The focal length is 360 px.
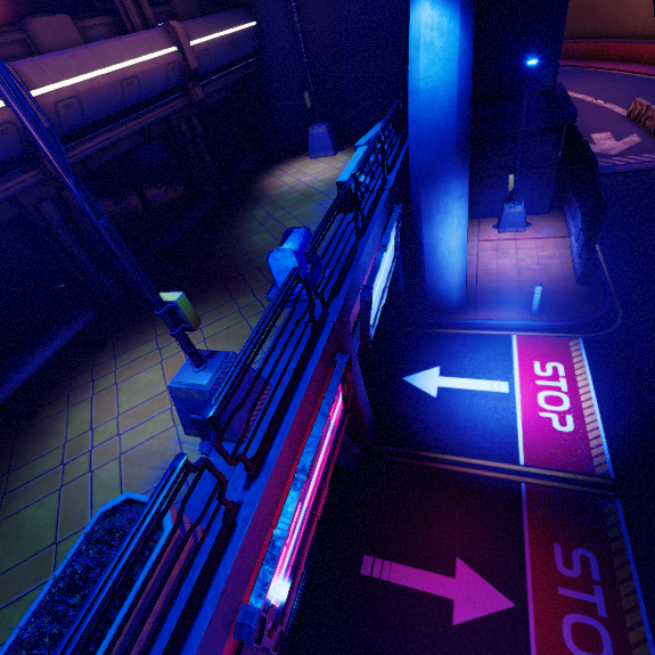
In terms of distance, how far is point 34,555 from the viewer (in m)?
4.72

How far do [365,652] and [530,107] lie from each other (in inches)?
665

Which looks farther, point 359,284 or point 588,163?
point 588,163

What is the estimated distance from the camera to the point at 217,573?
12.1ft

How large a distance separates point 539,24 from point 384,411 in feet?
44.3

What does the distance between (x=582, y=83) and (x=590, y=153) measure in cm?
2202

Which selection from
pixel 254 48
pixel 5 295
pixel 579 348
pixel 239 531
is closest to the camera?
pixel 239 531

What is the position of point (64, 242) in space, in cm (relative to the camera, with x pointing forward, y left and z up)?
(800, 562, 182)

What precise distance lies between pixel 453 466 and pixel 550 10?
1437 cm

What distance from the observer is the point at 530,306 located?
11718 millimetres

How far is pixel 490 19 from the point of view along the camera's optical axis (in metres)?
12.3

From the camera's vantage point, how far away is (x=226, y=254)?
9847 millimetres

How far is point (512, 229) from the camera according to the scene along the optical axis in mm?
14981

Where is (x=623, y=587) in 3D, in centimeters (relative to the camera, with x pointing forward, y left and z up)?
(637, -538, -472)

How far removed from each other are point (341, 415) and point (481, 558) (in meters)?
4.34

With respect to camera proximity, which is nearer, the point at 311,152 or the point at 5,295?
the point at 5,295

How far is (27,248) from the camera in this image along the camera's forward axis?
25.4 ft

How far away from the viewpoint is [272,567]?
3744mm

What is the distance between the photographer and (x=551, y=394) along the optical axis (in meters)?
9.48

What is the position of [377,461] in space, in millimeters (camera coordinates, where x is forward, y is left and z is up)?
(9271, -1302, -3470)

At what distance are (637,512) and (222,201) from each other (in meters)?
13.9

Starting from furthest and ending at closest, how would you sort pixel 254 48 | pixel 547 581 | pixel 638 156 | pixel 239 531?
pixel 638 156 > pixel 254 48 > pixel 547 581 > pixel 239 531

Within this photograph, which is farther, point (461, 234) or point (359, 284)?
point (461, 234)
